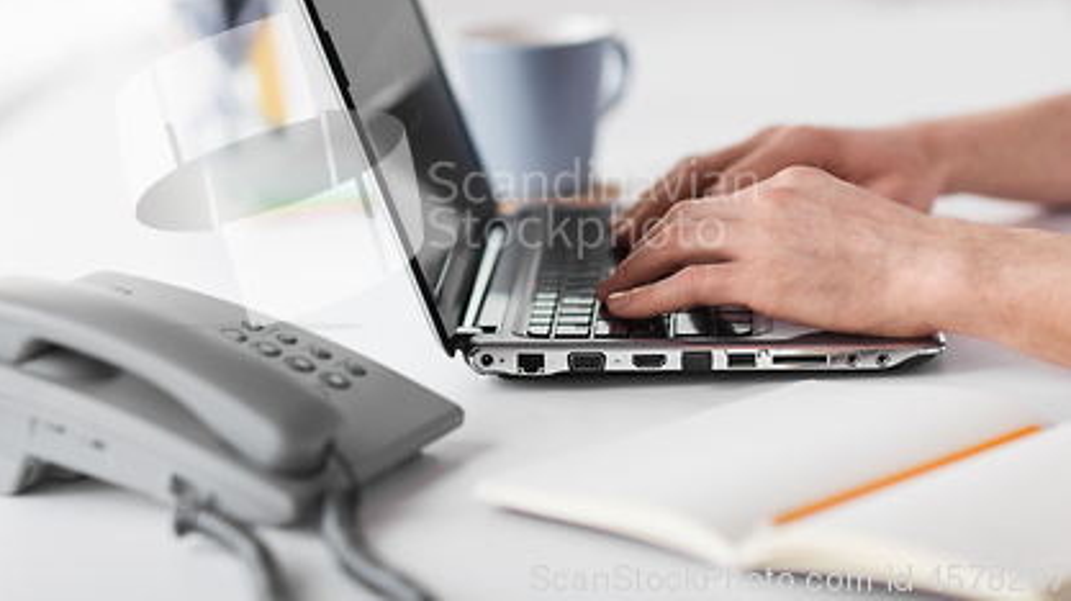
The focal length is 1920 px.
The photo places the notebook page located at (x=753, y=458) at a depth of 66 cm.
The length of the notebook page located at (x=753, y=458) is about 19 cm.
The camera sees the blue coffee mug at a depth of 100 cm.
